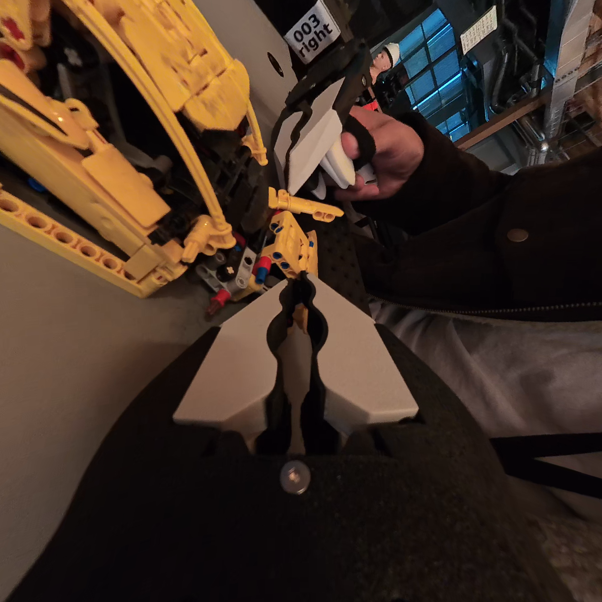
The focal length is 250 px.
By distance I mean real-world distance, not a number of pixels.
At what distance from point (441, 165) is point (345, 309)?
27.6 centimetres

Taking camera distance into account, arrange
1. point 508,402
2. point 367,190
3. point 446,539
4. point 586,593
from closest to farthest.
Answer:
point 446,539 < point 586,593 < point 508,402 < point 367,190

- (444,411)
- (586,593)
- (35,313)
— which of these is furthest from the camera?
(586,593)

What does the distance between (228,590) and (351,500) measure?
0.023 metres

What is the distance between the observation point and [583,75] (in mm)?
3521

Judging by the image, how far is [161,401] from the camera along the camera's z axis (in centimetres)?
6.8

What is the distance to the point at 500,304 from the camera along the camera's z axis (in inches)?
9.19

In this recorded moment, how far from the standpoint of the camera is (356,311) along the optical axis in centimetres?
10.4

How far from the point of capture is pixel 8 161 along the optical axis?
0.295 ft

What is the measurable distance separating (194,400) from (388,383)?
0.055 m

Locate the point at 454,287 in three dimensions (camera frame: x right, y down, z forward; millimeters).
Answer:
(156, -13, 257)

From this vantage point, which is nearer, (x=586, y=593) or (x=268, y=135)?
(x=586, y=593)

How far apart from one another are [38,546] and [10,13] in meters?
0.139

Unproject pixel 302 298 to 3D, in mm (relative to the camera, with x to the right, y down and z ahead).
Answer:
(1, -1, 134)

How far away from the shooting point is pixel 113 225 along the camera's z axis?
0.087 m

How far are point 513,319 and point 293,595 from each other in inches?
10.54

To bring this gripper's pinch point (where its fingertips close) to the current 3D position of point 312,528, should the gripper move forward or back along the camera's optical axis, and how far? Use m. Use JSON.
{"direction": "back", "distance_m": 0.109}

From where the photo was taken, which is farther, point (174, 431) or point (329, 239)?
point (329, 239)

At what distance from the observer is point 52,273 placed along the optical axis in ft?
0.307

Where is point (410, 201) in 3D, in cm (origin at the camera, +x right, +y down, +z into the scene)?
(13.4, -12.2, 30.8)

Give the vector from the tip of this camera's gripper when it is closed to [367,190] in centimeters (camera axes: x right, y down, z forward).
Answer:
(7.2, -10.4, 11.7)

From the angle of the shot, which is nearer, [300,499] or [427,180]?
[300,499]

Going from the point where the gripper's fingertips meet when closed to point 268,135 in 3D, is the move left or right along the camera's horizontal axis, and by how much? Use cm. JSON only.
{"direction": "left", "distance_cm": 3.6}

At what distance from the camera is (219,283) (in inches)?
4.93

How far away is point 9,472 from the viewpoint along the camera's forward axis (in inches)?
2.80

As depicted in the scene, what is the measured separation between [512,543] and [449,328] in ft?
0.825

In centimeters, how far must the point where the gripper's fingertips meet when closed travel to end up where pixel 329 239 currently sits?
12.3
